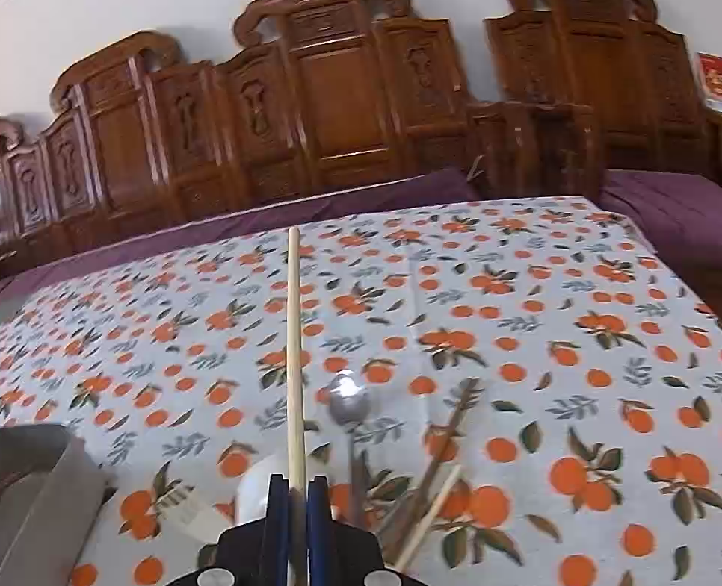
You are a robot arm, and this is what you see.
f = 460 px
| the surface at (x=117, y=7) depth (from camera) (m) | 1.181 |
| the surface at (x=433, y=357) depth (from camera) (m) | 0.356 |
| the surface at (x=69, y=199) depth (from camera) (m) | 1.375 |
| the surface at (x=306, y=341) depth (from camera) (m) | 0.405 |
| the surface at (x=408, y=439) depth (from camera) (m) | 0.284 |
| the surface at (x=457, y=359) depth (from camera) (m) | 0.351 |
